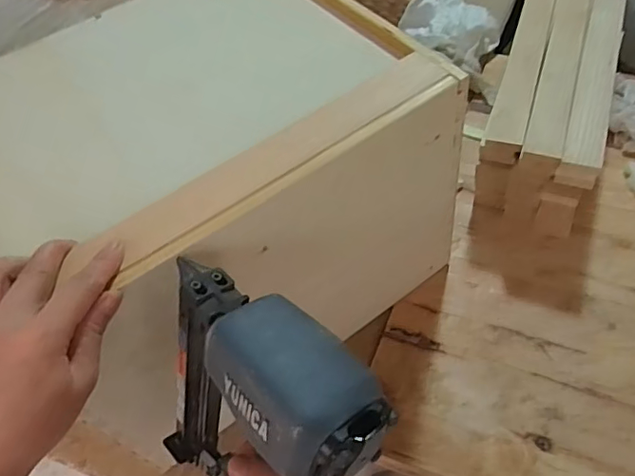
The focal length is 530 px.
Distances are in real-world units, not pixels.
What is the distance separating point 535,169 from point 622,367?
0.749ft

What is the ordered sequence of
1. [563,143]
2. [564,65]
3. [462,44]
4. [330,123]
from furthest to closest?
[462,44]
[564,65]
[563,143]
[330,123]

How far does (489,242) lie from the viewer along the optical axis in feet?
2.11

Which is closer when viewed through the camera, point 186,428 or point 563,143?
point 186,428

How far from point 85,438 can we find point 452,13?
80.5 cm

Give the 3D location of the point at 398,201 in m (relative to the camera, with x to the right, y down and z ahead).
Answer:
(0.075, -0.033, 0.487)

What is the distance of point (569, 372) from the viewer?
538mm

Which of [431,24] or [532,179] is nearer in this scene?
[532,179]

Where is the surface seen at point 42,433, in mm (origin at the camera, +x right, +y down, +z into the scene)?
(-152, 109, 308)

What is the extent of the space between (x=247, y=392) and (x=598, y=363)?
423 mm

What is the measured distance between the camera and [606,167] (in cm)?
68.6

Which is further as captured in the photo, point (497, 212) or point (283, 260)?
point (497, 212)

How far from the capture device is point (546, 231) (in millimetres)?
633

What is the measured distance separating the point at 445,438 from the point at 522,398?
91 millimetres

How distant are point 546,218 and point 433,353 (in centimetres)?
22.1

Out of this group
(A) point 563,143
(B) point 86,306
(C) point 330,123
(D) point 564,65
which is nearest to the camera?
(B) point 86,306

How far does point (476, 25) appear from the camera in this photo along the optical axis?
2.670ft

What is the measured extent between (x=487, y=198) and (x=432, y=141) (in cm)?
23.8

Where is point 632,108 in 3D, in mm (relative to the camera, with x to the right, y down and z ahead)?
(425, -175, 691)

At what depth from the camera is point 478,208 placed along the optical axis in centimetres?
68.0

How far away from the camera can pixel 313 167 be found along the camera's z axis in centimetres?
39.2

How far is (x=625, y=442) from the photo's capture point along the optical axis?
0.49m

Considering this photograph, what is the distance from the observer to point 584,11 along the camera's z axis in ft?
2.22
